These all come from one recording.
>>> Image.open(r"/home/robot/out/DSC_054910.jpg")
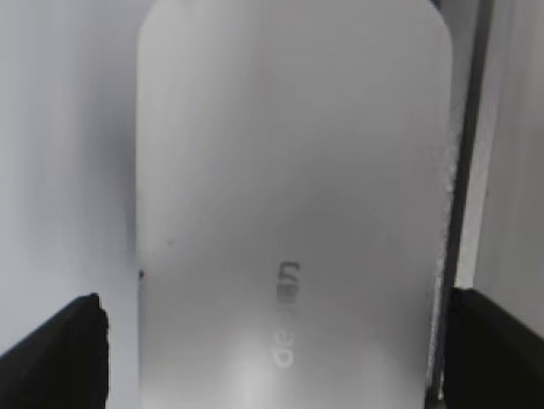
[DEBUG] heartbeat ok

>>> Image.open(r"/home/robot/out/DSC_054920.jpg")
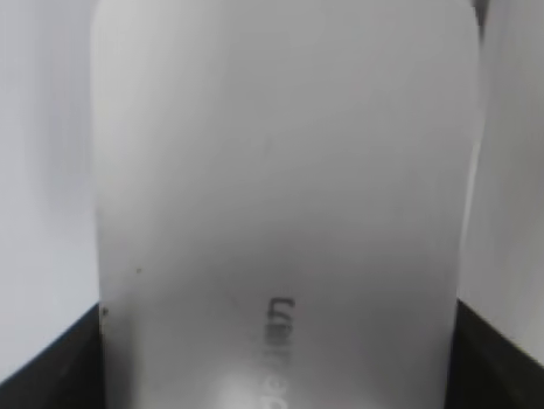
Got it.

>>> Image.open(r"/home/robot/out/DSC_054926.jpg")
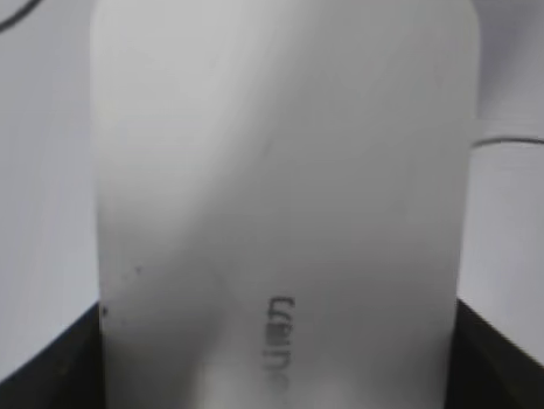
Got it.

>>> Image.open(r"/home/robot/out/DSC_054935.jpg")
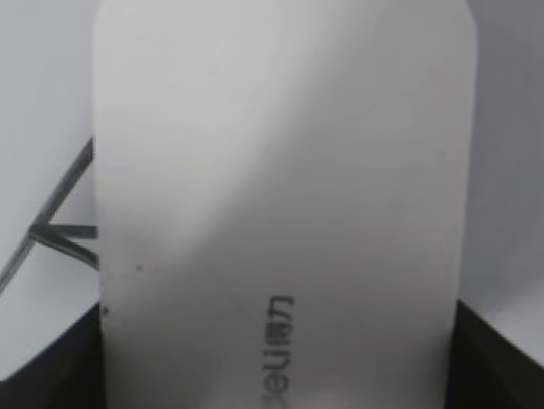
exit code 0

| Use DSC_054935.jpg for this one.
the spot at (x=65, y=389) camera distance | 8.4 cm |
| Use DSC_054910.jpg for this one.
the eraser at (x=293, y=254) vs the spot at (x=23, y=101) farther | The spot at (x=23, y=101) |
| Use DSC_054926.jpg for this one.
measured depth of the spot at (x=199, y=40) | 9.4 cm |
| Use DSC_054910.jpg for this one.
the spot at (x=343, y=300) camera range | 12.0 cm |
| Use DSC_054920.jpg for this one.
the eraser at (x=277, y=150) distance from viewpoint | 9.6 cm |
